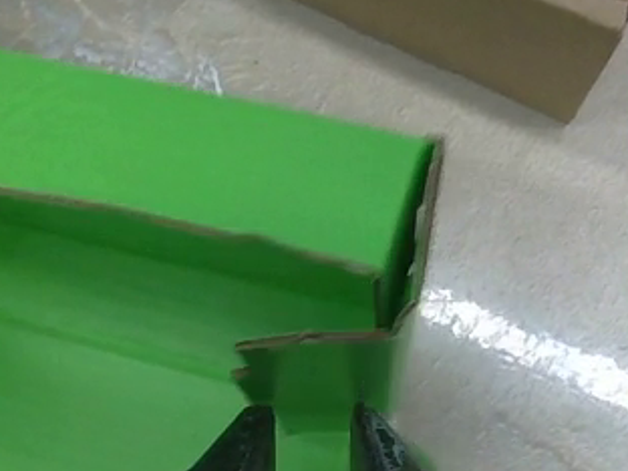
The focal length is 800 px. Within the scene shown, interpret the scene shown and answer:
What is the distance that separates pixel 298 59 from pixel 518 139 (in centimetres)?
5.6

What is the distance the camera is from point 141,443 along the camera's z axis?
0.178 metres

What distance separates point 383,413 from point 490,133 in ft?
0.230

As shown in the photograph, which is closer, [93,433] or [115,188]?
[115,188]

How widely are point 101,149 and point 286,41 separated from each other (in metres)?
0.099

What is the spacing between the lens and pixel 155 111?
0.111m

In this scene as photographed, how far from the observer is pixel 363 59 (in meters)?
0.196

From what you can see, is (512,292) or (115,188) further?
(512,292)

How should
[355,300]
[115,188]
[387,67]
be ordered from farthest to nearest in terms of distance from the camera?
[387,67] > [355,300] > [115,188]

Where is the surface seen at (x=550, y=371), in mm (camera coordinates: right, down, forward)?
(54, 31, 177)

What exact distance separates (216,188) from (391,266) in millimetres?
25

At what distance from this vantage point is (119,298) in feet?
0.598

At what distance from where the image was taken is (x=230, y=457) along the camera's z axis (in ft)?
0.360

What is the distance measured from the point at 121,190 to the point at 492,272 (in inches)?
4.04

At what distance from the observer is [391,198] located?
104mm

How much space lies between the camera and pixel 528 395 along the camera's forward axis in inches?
6.93

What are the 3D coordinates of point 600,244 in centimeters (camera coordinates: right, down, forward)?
(6.5, 0.2, 18.1)

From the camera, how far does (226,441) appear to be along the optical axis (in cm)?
11.9

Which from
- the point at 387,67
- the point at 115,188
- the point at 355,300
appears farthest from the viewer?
the point at 387,67

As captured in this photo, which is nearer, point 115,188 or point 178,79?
point 115,188

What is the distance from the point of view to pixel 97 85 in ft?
0.373

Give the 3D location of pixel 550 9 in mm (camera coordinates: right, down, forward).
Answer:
(41, -39, 141)
